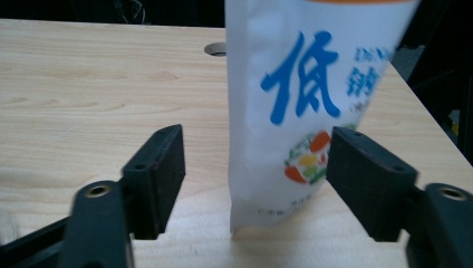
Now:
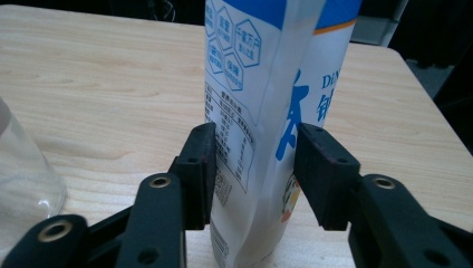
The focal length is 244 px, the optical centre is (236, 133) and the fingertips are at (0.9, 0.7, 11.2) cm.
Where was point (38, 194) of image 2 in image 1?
out of view
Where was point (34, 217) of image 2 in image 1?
out of view
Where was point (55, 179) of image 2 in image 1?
[6, 218]
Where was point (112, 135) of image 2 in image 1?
[73, 158]
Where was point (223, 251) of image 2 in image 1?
out of view
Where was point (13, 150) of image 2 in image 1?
out of view
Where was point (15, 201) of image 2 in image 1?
out of view
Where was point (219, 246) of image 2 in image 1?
out of view
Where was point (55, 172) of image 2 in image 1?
[5, 210]
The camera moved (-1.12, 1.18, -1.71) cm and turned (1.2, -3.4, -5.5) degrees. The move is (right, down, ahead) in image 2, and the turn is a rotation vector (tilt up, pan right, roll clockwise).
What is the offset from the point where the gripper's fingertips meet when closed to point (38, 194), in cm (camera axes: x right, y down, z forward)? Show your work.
Match in image 1: out of view, so can't triangulate
Depth ≈ 15.8 cm
Right of the camera ≈ -13.0 cm
Down from the camera ≈ 4.0 cm
Offset = (right, down, depth) - fingertips = (-13.0, 4.0, 15.8) - (0.9, 0.7, 11.2) = (-13.9, 3.3, 4.6) cm
Is that point where the fingertips would close? no
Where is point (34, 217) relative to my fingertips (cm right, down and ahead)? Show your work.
Match in image 1: out of view, so can't triangulate
Depth ≈ 15.7 cm
Right of the camera ≈ -13.2 cm
Down from the camera ≈ 5.4 cm
Offset = (right, down, depth) - fingertips = (-13.2, 5.4, 15.7) - (0.9, 0.7, 11.2) = (-14.1, 4.7, 4.5) cm
Is that point where the fingertips would close? no
